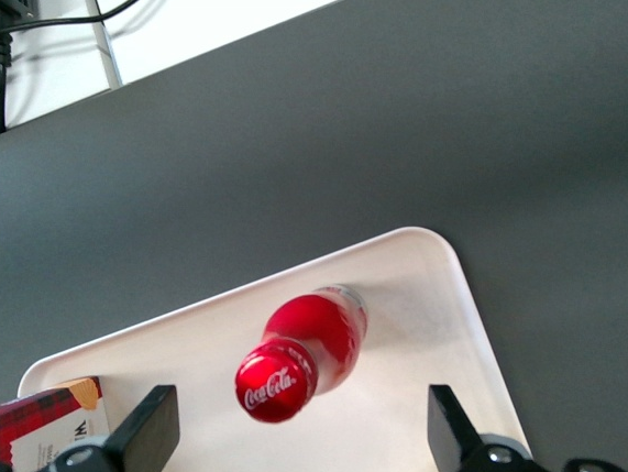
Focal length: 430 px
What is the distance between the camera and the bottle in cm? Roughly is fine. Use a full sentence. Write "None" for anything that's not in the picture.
The range from the camera to the bottle is 16 cm.
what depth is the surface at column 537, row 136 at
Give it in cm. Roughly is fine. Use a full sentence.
The distance from the camera to the surface at column 537, row 136 is 31 cm.
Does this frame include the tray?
yes
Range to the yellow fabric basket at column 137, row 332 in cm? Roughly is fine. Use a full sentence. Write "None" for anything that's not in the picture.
None
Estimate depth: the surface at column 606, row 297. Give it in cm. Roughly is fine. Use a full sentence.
The distance from the camera to the surface at column 606, row 297 is 30 cm.
